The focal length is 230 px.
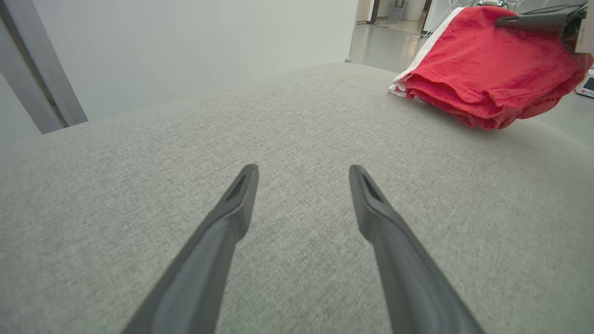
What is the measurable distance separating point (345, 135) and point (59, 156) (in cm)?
23.6

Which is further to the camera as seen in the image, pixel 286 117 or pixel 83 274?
pixel 286 117

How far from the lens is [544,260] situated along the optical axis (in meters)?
0.132

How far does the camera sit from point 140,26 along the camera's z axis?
441 mm

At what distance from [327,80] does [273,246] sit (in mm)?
298

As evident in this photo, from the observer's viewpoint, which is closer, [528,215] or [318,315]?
[318,315]

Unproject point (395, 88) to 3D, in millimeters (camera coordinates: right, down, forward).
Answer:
(139, -100, 320)

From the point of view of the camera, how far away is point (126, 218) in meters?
0.124

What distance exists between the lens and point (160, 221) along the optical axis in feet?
0.407

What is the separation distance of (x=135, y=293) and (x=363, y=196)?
10.6 centimetres

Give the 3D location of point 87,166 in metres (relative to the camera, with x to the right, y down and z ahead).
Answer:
(-0.152, 0.005, 0.157)

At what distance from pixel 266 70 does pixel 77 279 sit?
2.311 ft

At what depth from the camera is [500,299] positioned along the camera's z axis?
11.0 centimetres

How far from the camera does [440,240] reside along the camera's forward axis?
0.133 metres

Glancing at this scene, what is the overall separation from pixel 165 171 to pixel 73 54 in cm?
43.9

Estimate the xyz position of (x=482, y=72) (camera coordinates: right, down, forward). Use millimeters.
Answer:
(208, -97, 247)

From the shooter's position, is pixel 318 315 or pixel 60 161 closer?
pixel 318 315

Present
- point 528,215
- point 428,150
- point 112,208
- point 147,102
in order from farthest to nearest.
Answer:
point 147,102 → point 428,150 → point 528,215 → point 112,208

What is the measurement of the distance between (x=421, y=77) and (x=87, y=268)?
1.118 feet

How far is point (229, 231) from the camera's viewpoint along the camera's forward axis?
0.073 meters

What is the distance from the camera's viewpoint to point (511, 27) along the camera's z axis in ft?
0.824

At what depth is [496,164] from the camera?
0.205 m

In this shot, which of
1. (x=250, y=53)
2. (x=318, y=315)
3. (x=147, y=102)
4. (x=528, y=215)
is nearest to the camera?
(x=318, y=315)
